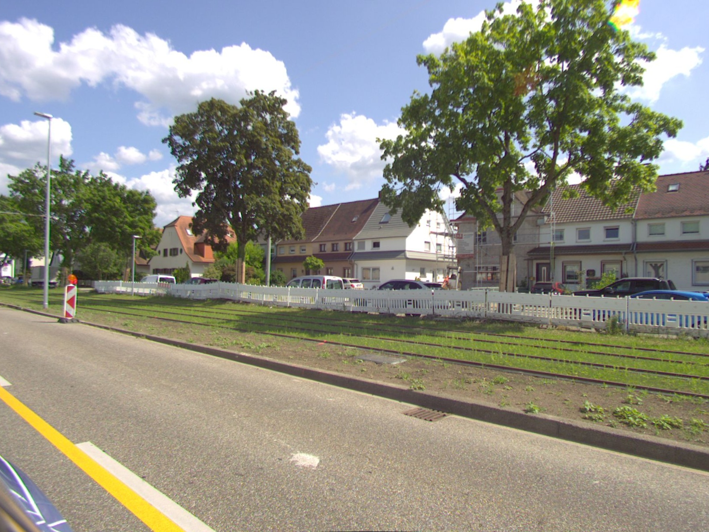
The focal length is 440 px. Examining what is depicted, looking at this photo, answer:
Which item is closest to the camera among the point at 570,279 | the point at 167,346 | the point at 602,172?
the point at 167,346

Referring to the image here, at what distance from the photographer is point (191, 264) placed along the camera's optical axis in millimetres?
58729

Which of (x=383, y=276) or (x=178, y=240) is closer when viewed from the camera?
(x=383, y=276)

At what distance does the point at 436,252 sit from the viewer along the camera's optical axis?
36198mm

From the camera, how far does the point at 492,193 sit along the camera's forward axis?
1878 cm

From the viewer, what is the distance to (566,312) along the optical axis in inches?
533

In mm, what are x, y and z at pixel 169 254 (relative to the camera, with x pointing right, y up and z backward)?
(-25783, 1613, -62881)

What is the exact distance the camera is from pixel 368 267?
43.3m

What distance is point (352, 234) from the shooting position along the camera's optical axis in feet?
153

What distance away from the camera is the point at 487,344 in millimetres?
10607

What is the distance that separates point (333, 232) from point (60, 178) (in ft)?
102

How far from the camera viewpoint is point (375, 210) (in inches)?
1854

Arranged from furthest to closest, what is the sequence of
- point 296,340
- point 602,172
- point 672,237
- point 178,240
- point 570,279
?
1. point 178,240
2. point 570,279
3. point 672,237
4. point 602,172
5. point 296,340

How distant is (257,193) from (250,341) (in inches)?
686

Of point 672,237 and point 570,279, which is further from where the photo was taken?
point 570,279

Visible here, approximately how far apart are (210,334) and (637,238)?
89.7 feet

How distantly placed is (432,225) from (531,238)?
41.7ft

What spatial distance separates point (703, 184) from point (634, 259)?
22.2 feet

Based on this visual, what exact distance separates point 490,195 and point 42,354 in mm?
16658

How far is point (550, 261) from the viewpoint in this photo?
103 ft

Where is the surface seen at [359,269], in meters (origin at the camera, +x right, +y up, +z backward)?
(0.53, -0.38, -44.02)

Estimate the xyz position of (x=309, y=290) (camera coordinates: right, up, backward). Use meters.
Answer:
(-2.21, -1.19, -22.07)

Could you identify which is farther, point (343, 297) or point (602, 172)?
point (343, 297)
